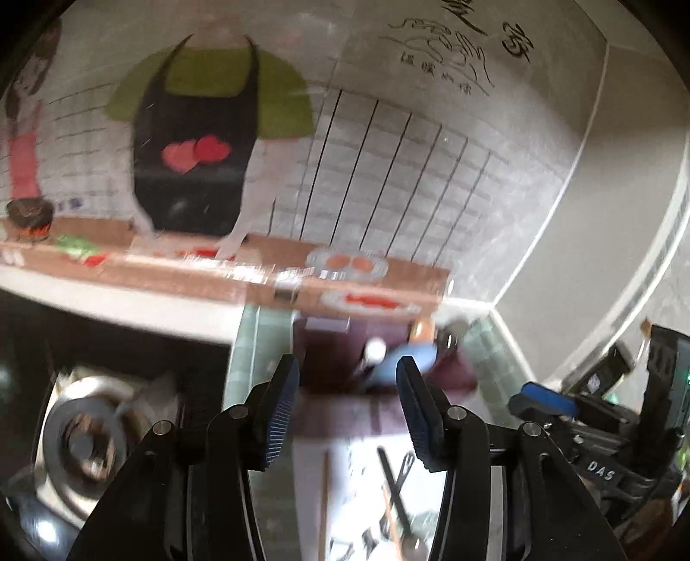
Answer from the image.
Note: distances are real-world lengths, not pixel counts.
Euclidean the spot at pixel <505, 134>–the spot at pixel <334, 311>:
36.2 cm
line length the spot at pixel <484, 116> to the spot at pixel <229, 167>:
31.4 cm
distance camera to the spot at pixel <484, 116>:
24.3 cm
the spot at pixel <505, 134> distance to camera:
25.9 cm
more distant of the spot at pixel <266, 105> / the spot at pixel <245, 397>:
The spot at pixel <245, 397>
camera-to-spot at pixel <229, 167> distance:
25.7 cm
estimated 3D distance, the spot at pixel <245, 397> to the spot at pixel <266, 105>:
31.9 cm
